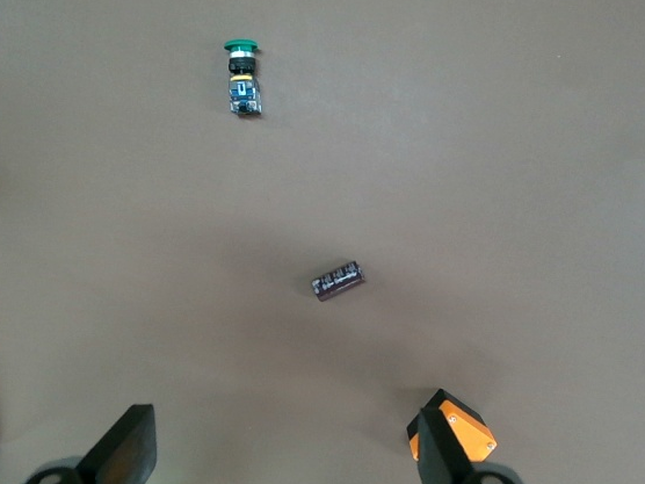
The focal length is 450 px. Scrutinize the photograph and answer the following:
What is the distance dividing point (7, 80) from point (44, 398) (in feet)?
1.386

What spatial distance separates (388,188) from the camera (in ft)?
1.820

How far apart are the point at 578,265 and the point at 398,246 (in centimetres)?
22.8

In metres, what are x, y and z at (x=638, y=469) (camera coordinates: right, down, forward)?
(0.434, 0.312, 0.603)

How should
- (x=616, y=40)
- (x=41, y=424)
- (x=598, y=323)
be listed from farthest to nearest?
(x=41, y=424)
(x=598, y=323)
(x=616, y=40)

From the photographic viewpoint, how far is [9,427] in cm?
62.4

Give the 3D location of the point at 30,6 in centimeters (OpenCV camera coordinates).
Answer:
(-34.5, -27.9, 53.4)

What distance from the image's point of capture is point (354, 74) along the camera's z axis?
535mm

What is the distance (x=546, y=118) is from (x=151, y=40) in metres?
0.479

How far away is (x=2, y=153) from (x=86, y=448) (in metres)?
0.417

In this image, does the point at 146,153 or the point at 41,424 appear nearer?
the point at 146,153

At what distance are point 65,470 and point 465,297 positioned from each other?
1.724 ft

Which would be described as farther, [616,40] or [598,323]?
[598,323]

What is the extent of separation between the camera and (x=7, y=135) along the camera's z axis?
559 mm

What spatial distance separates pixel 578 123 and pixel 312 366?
17.52 inches

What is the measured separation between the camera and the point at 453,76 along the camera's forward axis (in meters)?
0.531

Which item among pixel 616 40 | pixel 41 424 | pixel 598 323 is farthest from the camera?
pixel 41 424

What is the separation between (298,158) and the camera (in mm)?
552

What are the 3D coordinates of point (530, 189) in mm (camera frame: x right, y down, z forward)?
(254, -63, 549)

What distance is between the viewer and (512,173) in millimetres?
547

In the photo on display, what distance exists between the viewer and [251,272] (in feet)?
1.893

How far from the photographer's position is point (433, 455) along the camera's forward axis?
12.7 centimetres
